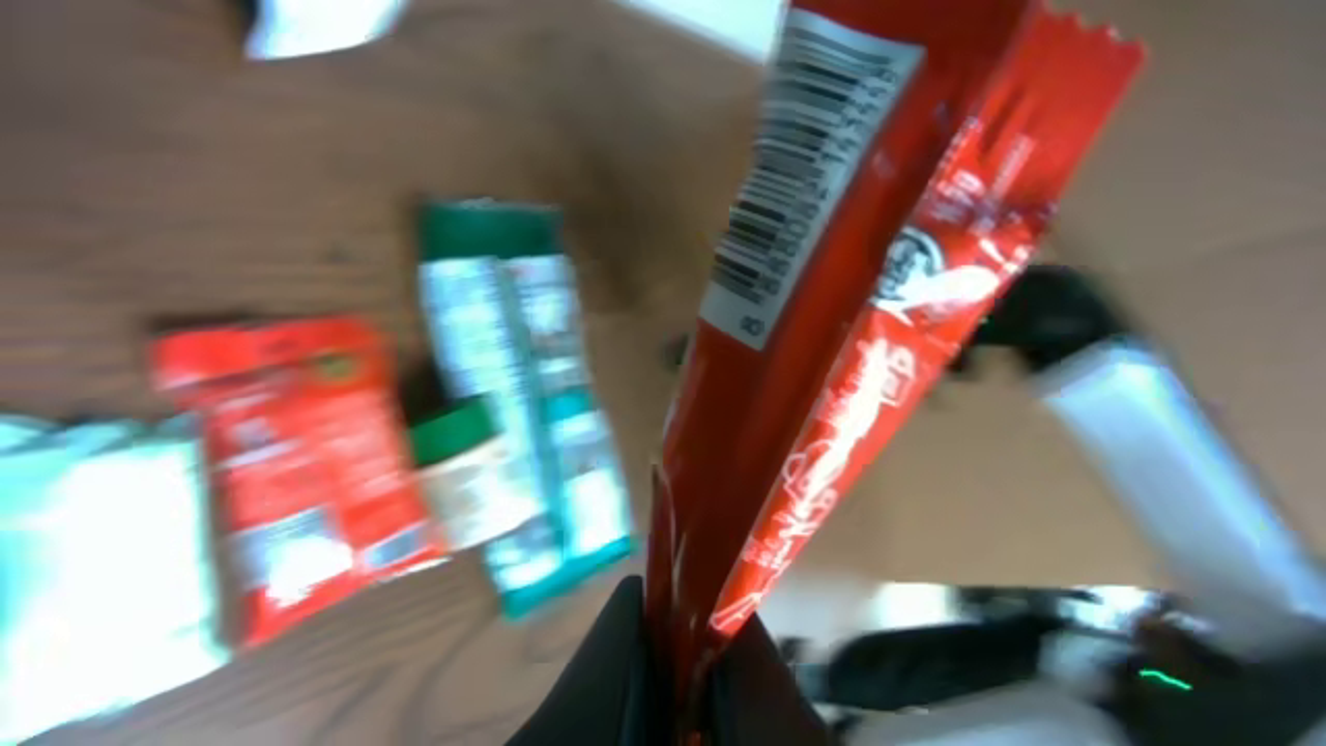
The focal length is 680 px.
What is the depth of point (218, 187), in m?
0.38
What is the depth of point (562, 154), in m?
0.61
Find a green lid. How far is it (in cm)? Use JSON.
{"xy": [463, 427], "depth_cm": 40.9}
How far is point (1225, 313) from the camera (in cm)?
76.5
